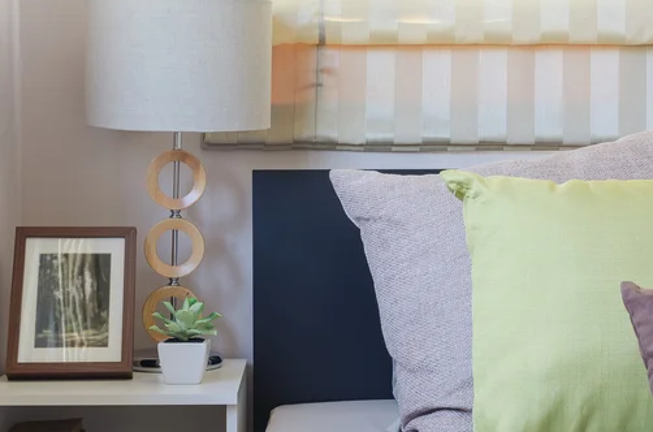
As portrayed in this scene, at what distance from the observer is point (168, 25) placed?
2.16 m

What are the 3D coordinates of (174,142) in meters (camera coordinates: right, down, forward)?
(-0.31, -0.15, 2.38)

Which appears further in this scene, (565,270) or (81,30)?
(81,30)

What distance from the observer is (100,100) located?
222cm

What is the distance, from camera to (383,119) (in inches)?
98.2

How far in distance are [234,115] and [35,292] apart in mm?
536

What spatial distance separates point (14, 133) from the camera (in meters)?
2.49

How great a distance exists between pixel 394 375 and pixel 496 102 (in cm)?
70

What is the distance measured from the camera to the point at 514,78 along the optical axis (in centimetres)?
250

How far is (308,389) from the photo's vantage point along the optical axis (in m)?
2.42

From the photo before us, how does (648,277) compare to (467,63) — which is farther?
(467,63)

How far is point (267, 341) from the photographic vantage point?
2.43 meters

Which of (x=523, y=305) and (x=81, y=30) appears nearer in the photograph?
(x=523, y=305)

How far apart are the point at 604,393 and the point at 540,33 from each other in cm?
101

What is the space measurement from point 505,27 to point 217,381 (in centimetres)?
96

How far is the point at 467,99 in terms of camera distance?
250 cm

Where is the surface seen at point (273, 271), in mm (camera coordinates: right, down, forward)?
(-111, 116, 2431)

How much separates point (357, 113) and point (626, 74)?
58 cm

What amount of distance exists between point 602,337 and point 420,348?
374mm

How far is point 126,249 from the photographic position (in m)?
2.32

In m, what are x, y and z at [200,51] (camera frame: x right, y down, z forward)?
(-0.23, -0.31, 2.17)
